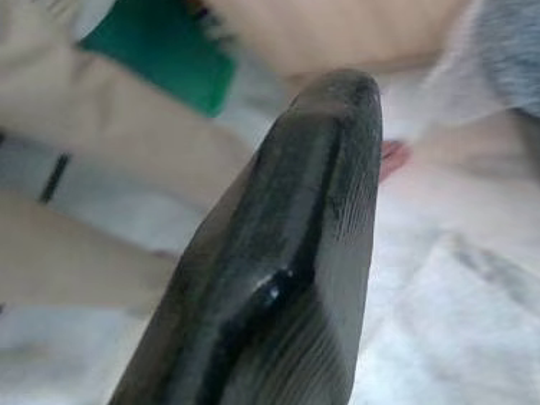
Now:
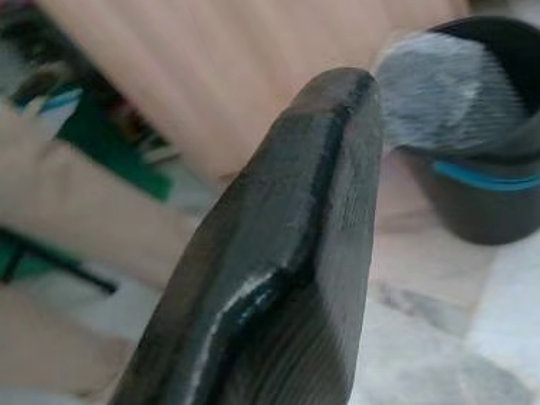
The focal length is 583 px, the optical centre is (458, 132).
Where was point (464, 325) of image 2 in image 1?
out of view
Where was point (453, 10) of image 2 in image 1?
out of view
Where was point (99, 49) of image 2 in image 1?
out of view
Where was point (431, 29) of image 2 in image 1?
out of view
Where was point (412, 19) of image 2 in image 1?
out of view
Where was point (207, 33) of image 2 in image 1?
out of view
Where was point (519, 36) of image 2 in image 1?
out of view
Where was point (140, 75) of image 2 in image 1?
out of view
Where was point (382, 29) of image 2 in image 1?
out of view
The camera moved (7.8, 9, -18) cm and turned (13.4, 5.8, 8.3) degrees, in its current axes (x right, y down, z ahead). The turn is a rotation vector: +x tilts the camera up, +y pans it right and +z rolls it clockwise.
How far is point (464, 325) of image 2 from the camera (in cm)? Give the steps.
Same point in image 1: out of view, so can't triangulate
Depth ≈ 86.4 cm
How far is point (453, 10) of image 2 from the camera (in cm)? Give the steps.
Same point in image 1: out of view, so can't triangulate
Depth ≈ 93.1 cm
